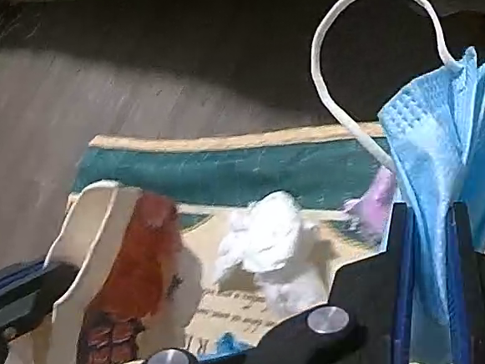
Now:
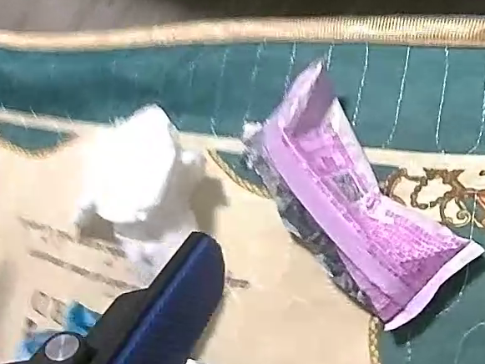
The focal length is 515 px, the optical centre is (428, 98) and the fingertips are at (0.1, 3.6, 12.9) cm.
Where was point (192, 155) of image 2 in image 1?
[311, 224]
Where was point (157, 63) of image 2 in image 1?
[273, 159]
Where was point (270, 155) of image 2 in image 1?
[367, 219]
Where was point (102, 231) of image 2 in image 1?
[241, 283]
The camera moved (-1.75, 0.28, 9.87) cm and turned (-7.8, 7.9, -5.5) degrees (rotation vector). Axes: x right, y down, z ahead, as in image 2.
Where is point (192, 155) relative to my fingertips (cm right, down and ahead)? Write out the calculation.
Same point in image 1: (311, 224)
Lens distortion: too large to triangulate
Depth by eye ≈ 21.5 cm
Right of the camera ≈ -10.7 cm
Down from the camera ≈ 2.6 cm
From the fingertips = (right, down, depth) - fingertips = (-10.7, 2.6, 21.5) - (0.1, 3.6, 12.9) = (-10.8, -1.0, 8.6) cm
Between the fingers? no
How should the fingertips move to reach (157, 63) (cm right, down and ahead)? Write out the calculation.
Same point in image 1: (273, 159)
Lens distortion: too large to triangulate
Depth by eye ≈ 25.5 cm
Right of the camera ≈ -14.9 cm
Down from the camera ≈ -1.9 cm
From the fingertips = (right, down, depth) - fingertips = (-14.9, -1.9, 25.5) - (0.1, 3.6, 12.9) = (-15.0, -5.5, 12.6) cm
Between the fingers? no
